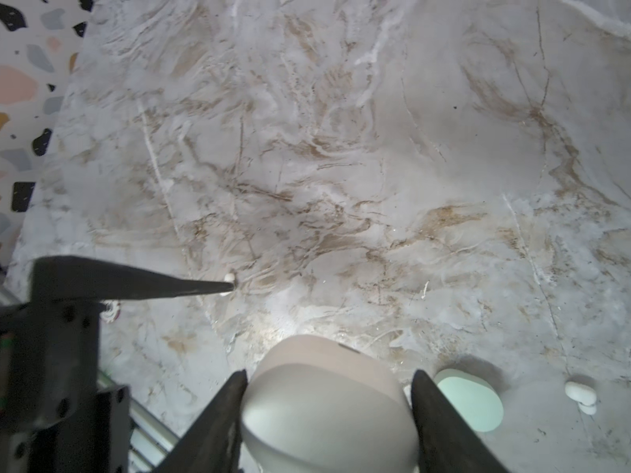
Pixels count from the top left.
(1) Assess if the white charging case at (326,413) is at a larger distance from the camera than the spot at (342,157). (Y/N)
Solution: N
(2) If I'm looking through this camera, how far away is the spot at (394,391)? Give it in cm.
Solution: around 8.6 cm
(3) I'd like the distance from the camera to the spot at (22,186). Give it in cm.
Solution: around 51.6 cm
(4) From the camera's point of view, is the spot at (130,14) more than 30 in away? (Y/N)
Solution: N
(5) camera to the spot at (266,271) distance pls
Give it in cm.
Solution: around 33.4 cm
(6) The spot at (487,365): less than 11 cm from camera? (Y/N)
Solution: N
